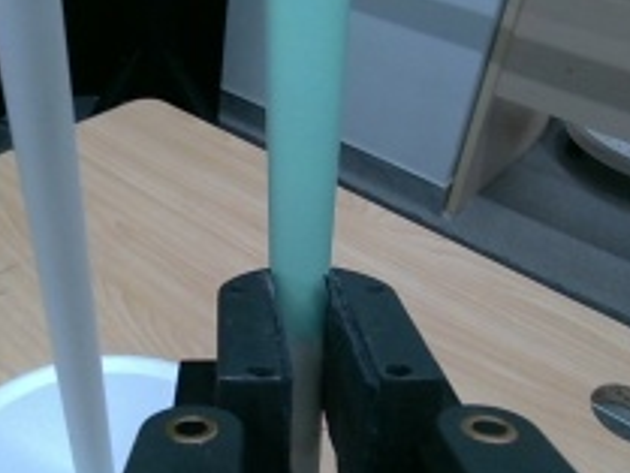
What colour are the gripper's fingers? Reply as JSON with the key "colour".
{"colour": "black"}
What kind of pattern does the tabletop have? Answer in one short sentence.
The tabletop has a light wood-grain pattern.
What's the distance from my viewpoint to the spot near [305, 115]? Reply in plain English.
The image puts the spot near [305, 115] at a depth of 8.6 cm.
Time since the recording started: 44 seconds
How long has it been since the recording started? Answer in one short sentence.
It has been 44 seconds since the recording started.
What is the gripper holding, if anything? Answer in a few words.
A pale green rod
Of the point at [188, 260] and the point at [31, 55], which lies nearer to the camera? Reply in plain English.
Between the point at [188, 260] and the point at [31, 55], the lens is nearest to the point at [31, 55].
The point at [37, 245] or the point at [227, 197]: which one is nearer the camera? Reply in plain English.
Measured from the camera, the closer of the point at [37, 245] and the point at [227, 197] is the point at [37, 245].
